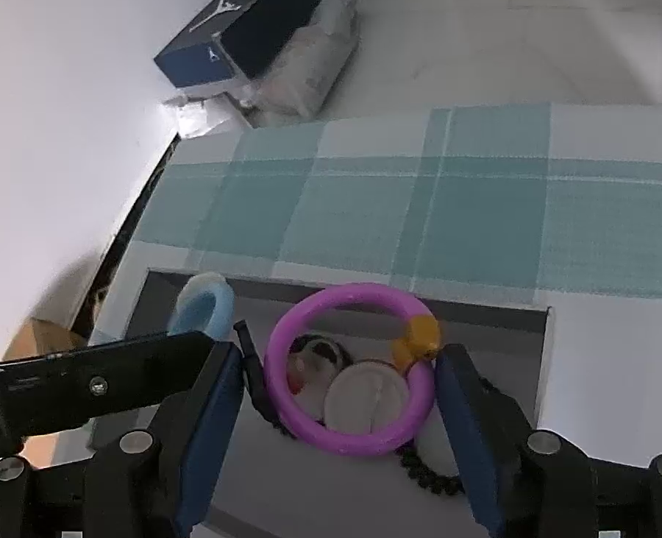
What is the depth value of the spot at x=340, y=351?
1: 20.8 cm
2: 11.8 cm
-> 1
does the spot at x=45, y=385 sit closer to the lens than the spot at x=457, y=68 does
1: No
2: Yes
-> 2
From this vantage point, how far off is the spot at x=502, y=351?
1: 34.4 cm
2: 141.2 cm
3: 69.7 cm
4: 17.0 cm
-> 4
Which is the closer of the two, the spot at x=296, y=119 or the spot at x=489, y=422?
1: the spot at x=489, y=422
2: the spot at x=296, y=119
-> 1
